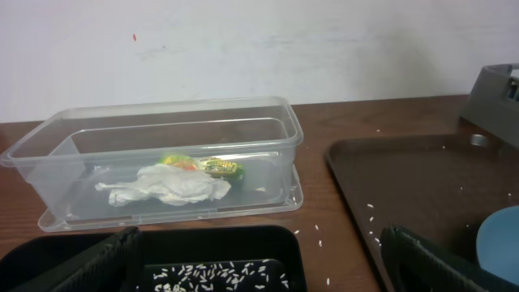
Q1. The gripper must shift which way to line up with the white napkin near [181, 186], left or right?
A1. Left

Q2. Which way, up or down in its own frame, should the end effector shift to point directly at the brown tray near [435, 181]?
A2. Down

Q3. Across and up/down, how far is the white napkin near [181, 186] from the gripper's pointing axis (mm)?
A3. 96 mm to the left; 111 mm down

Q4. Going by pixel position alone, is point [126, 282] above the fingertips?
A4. No

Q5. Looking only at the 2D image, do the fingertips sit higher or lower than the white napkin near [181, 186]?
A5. Lower

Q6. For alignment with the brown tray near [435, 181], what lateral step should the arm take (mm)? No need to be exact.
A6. 243 mm to the right

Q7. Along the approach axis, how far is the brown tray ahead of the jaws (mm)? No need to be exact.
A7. 236 mm

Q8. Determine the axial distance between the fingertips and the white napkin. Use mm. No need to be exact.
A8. 193 mm

